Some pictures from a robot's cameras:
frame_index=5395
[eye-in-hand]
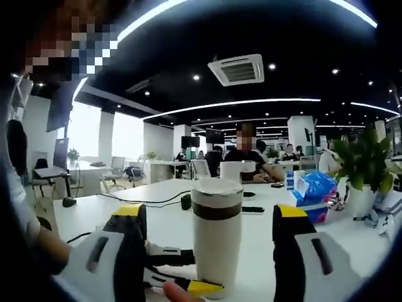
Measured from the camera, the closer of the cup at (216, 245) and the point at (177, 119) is the cup at (216, 245).
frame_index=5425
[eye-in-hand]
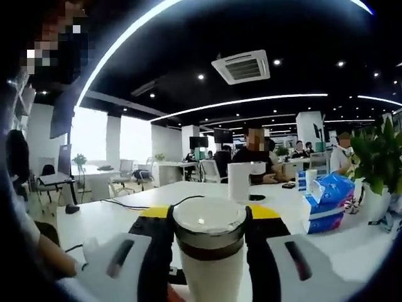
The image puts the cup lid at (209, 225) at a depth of 8 cm.
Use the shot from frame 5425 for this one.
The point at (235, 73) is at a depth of 238 cm.
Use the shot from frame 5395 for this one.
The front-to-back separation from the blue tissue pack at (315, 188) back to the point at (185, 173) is 414 cm.
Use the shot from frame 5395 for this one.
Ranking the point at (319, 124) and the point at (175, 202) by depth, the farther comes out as the point at (319, 124).
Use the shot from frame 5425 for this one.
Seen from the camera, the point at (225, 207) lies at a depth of 10 cm.
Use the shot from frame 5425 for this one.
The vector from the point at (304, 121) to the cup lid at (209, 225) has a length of 598 cm.
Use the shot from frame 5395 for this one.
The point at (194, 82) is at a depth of 334 cm.
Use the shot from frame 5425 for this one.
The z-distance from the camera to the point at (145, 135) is 546 cm.
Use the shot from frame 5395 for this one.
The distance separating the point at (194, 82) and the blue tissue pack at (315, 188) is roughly 365 cm.
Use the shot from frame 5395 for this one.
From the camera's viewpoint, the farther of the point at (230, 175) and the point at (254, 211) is the point at (230, 175).
